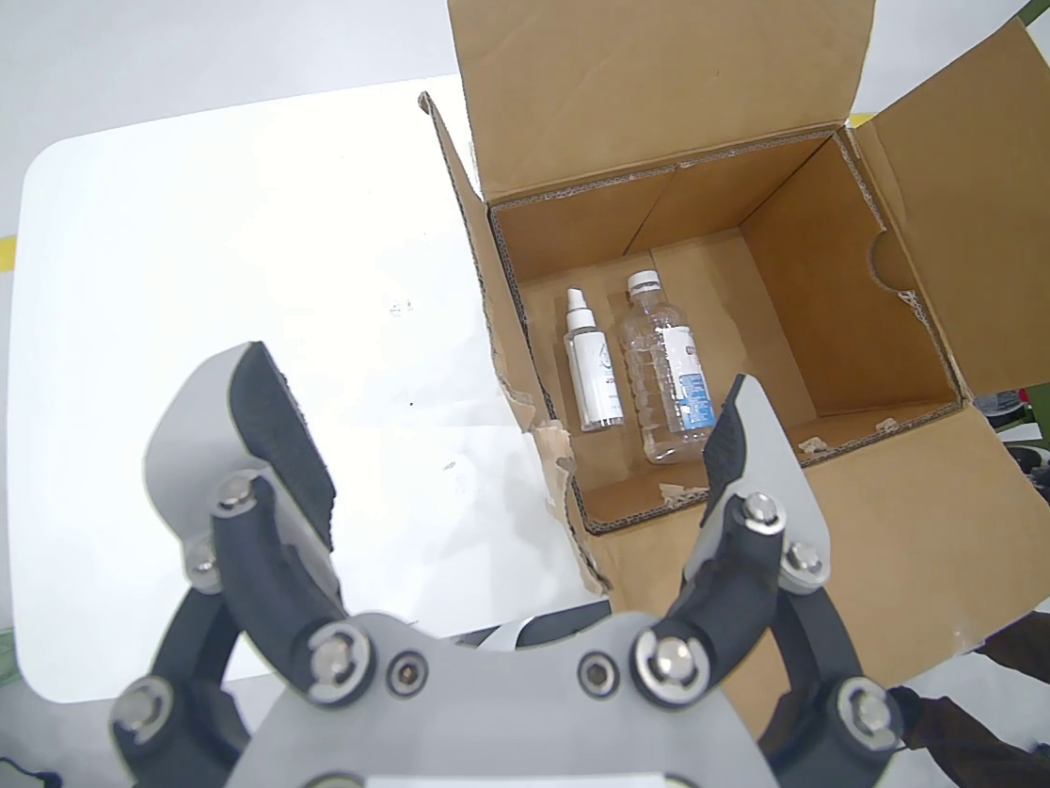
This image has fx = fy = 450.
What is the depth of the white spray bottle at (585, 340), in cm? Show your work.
Actual size ≈ 13.7 cm
Edges: (575, 288), (604, 427)
Size in pixels = sqrt((604 - 575)^2 + (427 - 288)^2) = 142 px
Distance from the camera = focal length * actual size / size in pixels = 450 * 13.7 / 142 = 43.4 cm
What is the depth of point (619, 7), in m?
0.26
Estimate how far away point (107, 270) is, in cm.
45.4
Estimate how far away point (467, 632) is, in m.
0.40
